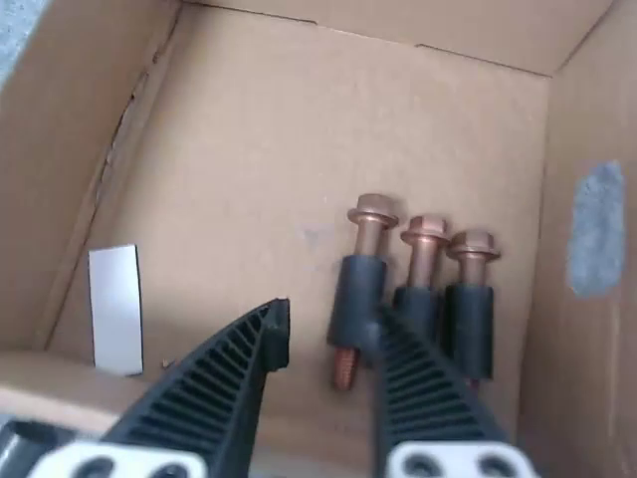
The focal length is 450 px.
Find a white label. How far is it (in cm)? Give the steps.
Position in the image: (116, 308)
Opposite edges: (92, 312), (142, 309)
Span in pixels = sqrt((142 - 92)**2 + (312 - 309)**2) = 50 px
Real span ~ 1.9 cm
Distance from the camera = focal length * real span / span in pixels = 450 * 1.9 / 50 = 17.1 cm
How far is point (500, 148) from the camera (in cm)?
19.9
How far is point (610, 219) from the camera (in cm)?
14.6
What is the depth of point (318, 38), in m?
0.21
